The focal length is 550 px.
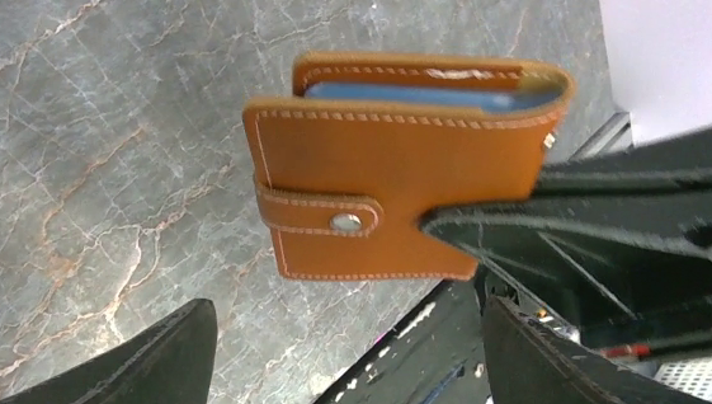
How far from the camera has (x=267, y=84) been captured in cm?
28.9

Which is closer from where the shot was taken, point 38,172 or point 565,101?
point 565,101

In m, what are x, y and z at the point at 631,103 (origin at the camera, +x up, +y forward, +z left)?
(0.121, 0.688, -0.341)

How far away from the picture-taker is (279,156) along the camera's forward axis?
0.499ft

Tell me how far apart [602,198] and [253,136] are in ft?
0.345

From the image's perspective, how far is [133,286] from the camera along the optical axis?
0.769 ft

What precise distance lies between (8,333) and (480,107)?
0.186m

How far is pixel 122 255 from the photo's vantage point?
23.1 cm

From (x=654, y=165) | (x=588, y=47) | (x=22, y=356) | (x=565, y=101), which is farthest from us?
(x=588, y=47)

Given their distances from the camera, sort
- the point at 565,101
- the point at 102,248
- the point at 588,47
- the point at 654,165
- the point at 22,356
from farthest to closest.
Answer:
1. the point at 588,47
2. the point at 102,248
3. the point at 22,356
4. the point at 654,165
5. the point at 565,101

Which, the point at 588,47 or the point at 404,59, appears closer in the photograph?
the point at 404,59

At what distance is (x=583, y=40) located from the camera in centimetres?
59.5

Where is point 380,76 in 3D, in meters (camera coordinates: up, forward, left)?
(0.030, 0.137, -0.006)

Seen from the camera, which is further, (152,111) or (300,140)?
(152,111)

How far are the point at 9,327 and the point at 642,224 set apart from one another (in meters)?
0.220

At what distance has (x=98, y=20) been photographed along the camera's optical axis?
227 millimetres

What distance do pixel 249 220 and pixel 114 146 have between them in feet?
0.245

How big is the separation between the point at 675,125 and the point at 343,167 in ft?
2.132

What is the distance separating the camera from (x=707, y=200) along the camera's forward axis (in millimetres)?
157

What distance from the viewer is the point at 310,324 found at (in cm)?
30.7

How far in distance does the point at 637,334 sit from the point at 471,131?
0.103 meters

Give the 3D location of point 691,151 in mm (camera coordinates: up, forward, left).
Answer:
(15, 166, -101)

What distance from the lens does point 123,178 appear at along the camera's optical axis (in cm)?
23.3
